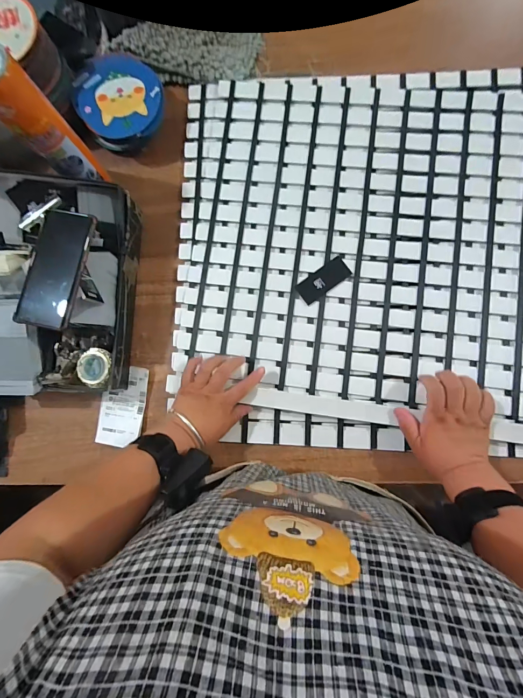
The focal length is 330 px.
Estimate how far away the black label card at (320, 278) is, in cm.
54.4
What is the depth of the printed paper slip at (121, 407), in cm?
56.0
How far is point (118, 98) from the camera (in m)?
0.550
